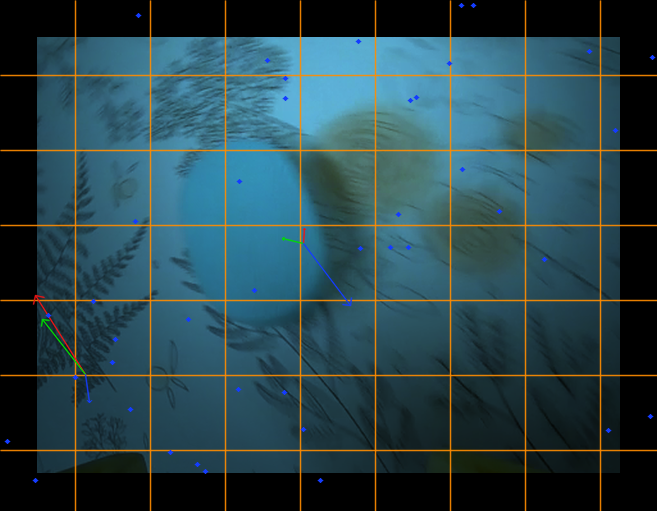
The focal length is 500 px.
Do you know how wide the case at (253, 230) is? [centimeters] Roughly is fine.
Roughly 4 cm
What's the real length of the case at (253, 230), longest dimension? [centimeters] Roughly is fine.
Roughly 6 cm
